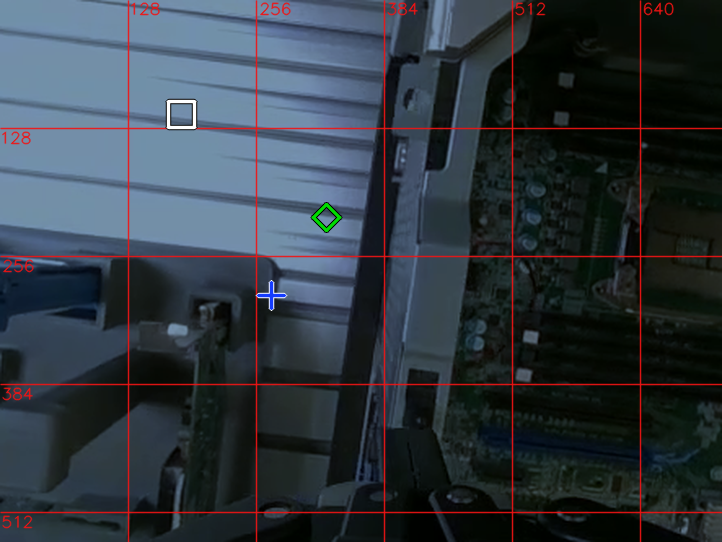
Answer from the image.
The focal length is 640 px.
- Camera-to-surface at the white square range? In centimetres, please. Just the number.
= 36.6
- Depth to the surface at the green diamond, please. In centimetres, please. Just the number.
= 37.0
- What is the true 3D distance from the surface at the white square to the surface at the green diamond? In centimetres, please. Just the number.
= 10.2
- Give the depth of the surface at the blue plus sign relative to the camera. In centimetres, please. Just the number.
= 37.0
